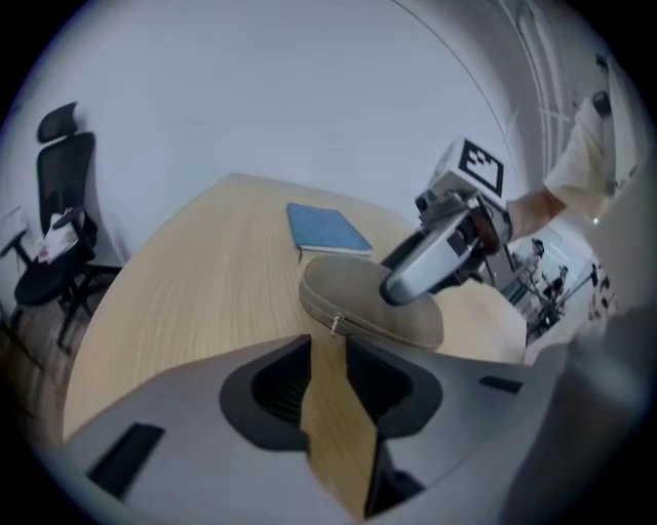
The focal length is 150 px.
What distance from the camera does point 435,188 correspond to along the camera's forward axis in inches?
5.15

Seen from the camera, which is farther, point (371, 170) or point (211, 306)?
point (371, 170)

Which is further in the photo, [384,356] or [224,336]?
[224,336]

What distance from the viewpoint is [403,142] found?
69.4 centimetres

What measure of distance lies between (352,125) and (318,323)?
883mm

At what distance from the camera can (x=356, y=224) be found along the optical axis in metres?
0.43

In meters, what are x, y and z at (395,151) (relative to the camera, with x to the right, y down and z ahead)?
(0.372, -0.633, 0.721)

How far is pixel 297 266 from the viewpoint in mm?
205

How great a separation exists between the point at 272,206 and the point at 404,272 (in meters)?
0.34

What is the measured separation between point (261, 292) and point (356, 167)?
836 mm

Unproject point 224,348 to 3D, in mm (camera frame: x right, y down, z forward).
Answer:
(-80, 64, 95)

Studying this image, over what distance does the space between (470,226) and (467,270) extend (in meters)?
0.07

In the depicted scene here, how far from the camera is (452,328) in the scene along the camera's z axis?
0.655 ft

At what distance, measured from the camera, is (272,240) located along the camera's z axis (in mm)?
234

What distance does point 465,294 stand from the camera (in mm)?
316

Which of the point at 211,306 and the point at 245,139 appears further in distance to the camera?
the point at 245,139

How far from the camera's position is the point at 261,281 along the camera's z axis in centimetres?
16.2
